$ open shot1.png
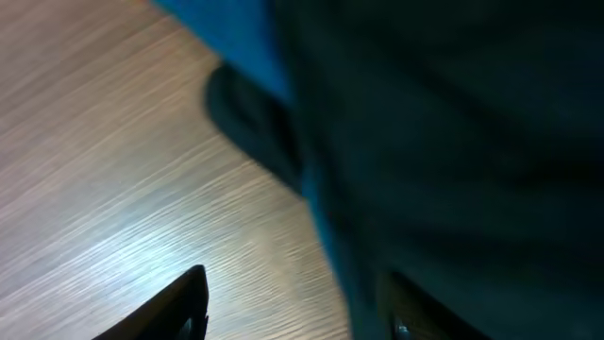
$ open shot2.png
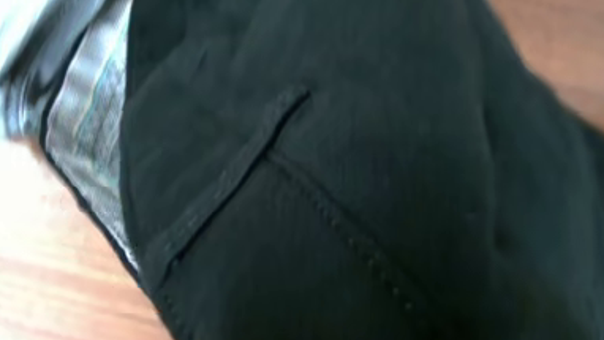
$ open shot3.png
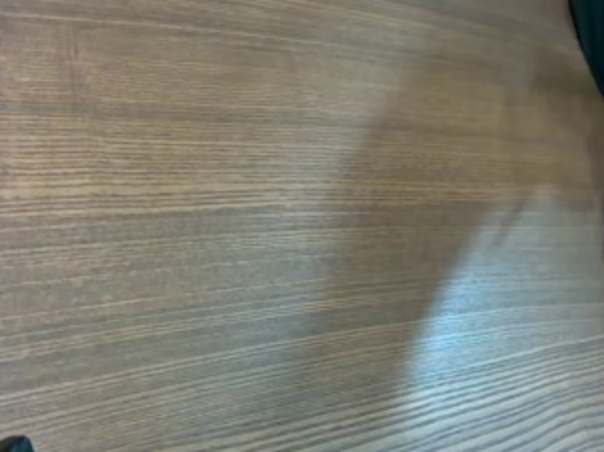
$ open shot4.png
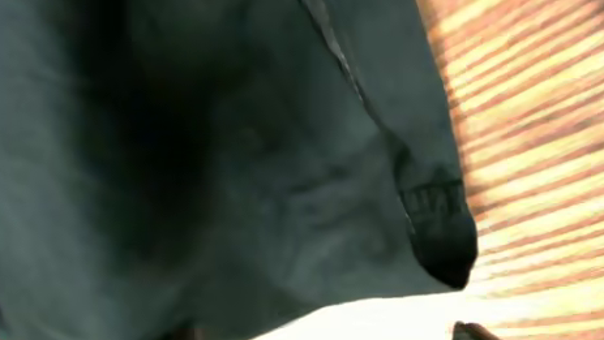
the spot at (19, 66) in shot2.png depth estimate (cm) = 28.6
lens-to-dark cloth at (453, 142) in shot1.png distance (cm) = 15.1
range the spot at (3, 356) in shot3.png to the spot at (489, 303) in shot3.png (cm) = 31.6
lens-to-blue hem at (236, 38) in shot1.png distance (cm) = 18.3
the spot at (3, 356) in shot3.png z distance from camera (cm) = 28.4
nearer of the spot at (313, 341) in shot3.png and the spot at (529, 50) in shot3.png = spot at (313, 341) in shot3.png
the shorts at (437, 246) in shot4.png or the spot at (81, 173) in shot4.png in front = shorts at (437, 246) in shot4.png
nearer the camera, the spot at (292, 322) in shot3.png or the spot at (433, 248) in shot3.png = spot at (292, 322) in shot3.png
